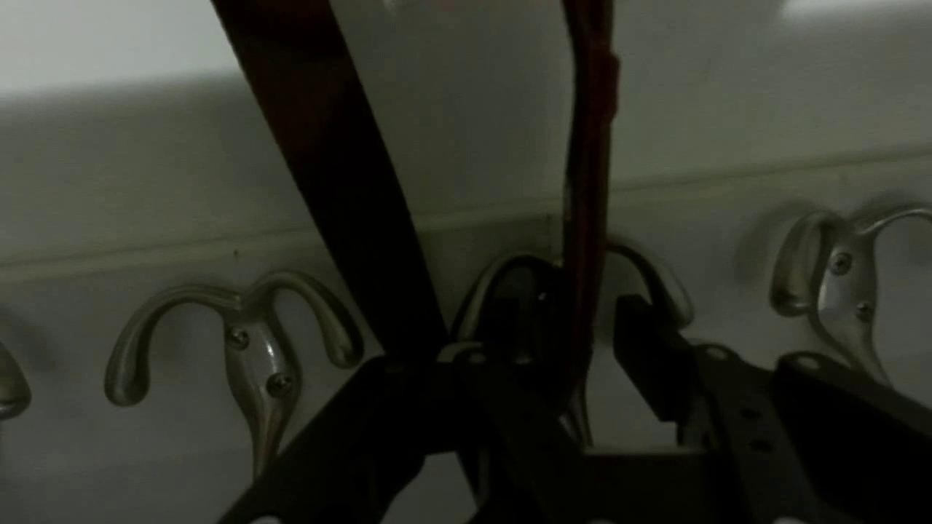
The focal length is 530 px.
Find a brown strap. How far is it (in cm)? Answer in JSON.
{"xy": [360, 233], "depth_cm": 14.1}
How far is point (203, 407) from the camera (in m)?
0.169
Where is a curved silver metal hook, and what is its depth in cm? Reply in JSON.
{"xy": [263, 372], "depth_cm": 16.4}
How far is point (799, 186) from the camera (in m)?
0.168
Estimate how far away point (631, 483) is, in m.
0.085
